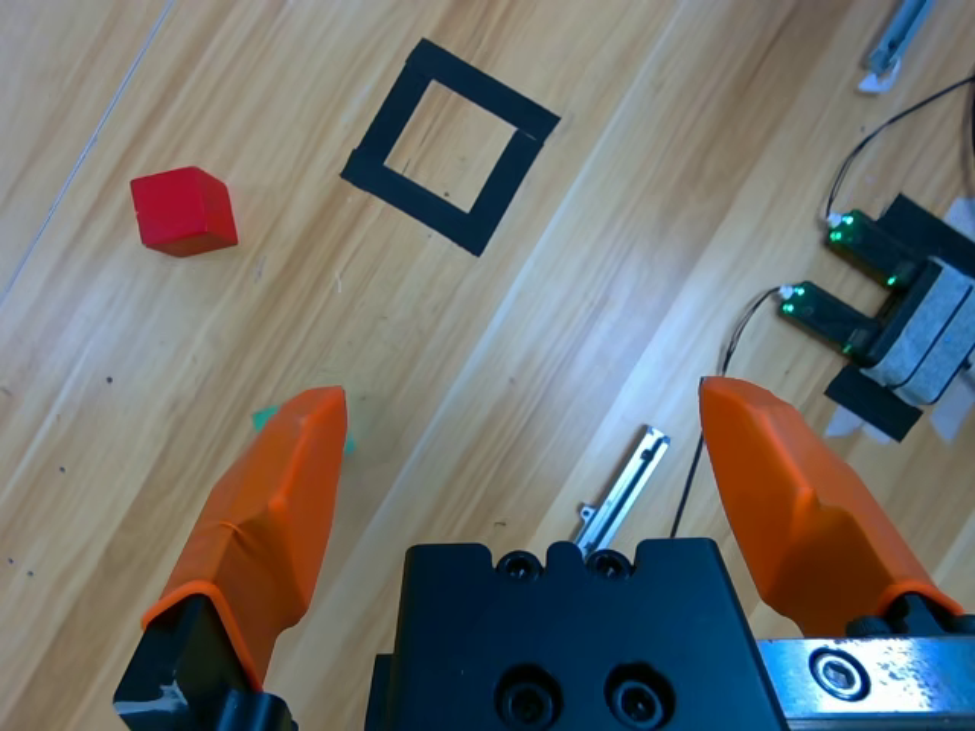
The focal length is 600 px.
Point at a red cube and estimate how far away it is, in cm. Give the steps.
Pixel: (185, 213)
Opposite edges: (137, 222), (228, 203)
Size in pixels = sqrt((228 - 137)^2 + (222 - 203)^2) = 93 px
True size: about 5.2 cm
Depth = focal length * true size / size in pixels = 600 * 5.2 / 93 = 33.5 cm
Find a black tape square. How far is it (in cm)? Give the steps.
Pixel: (428, 64)
Opposite edges: (410, 214), (490, 77)
Size in pixels = sqrt((490 - 410)^2 + (214 - 77)^2) = 159 px
True size: about 10.0 cm
Depth = focal length * true size / size in pixels = 600 * 10.0 / 159 = 37.7 cm
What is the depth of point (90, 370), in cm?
38.7
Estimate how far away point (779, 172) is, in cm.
37.0
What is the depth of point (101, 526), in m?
0.387
